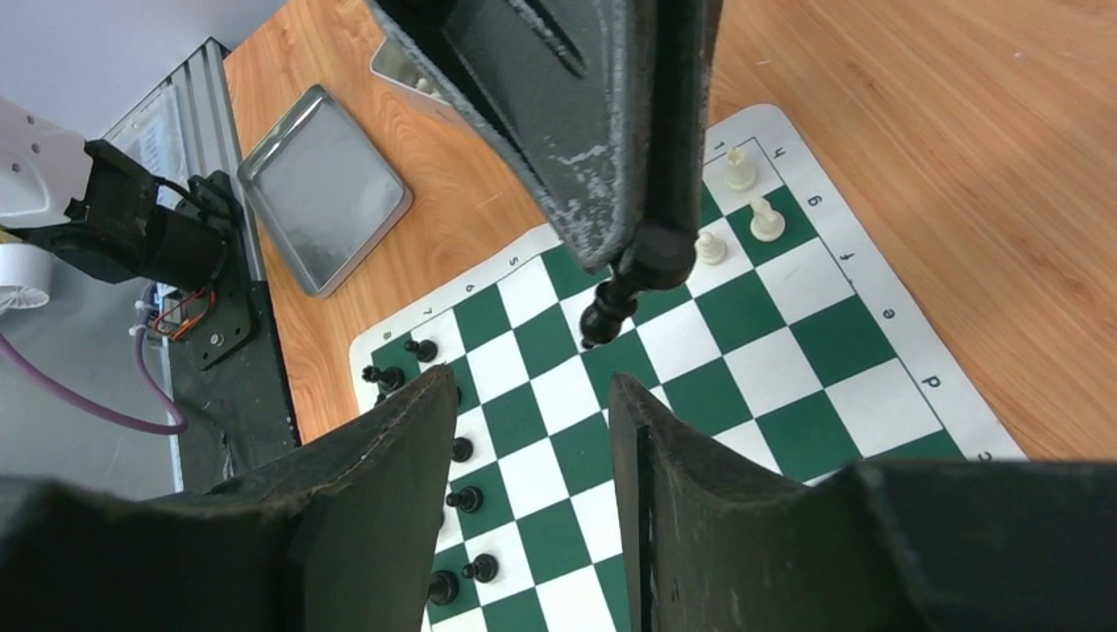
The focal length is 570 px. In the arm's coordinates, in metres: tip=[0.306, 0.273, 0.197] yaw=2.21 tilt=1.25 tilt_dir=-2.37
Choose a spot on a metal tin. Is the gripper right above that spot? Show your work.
Metal tin: at (327, 194)
Spot straight below the gripper: (671, 449)
Gap right in the image ≈ -0.281 m
Gap up in the image ≈ 0.227 m
Image right, in the arm's axes = (cos(yaw), sin(yaw)) = (cos(2.21), sin(2.21)) = (-0.597, 0.803)
Image up, in the arm's axes = (-sin(yaw), cos(yaw)) = (-0.803, -0.597)
Move = gap right × image right + gap up × image up = -0.281 × (-0.597, 0.803) + 0.227 × (-0.803, -0.597) = (-0.015, -0.361) m
Target = tip + move = (0.306, 0.273) + (-0.015, -0.361) = (0.291, -0.088) m
Length of the move = √((-0.015)² + (-0.361)²) = 0.361 m
Lined up (within 0.02 m)? 0.361 ≥ 0.02, so no
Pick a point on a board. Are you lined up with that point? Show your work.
Board: at (789, 352)
Spot straight below the gripper: (671, 449)
Gap right in the image ≈ 0.065 m
Gap up in the image ≈ 0.046 m
Image right, in the arm's axes = (cos(yaw), sin(yaw)) = (cos(2.21), sin(2.21)) = (-0.597, 0.803)
Image up, in the arm's axes = (-sin(yaw), cos(yaw)) = (-0.803, -0.597)
Move = gap right × image right + gap up × image up = 0.065 × (-0.597, 0.803) + 0.046 × (-0.803, -0.597) = (-0.076, 0.025) m
Target = tip + move = (0.306, 0.273) + (-0.076, 0.025) = (0.230, 0.298) m
Length of the move = √((-0.076)² + 0.025²) = 0.080 m
Lined up (within 0.02 m)? 0.080 ≥ 0.02, so no
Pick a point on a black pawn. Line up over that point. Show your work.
Black pawn: at (482, 569)
Spot straight below the gripper: (671, 449)
Gap right in the image ≈ -0.114 m
Gap up in the image ≈ -0.062 m
Image right, in the arm's axes = (cos(yaw), sin(yaw)) = (cos(2.21), sin(2.21)) = (-0.597, 0.803)
Image up, in the arm's axes = (-sin(yaw), cos(yaw)) = (-0.803, -0.597)
Move = gap right × image right + gap up × image up = -0.114 × (-0.597, 0.803) + (-0.062) × (-0.803, -0.597) = (0.118, -0.055) m
Target = tip + move = (0.306, 0.273) + (0.118, -0.055) = (0.424, 0.218) m
Length of the move = √(0.118² + (-0.055)²) = 0.130 m
Already lined up (within 0.02 m)? 0.130 ≥ 0.02, so no
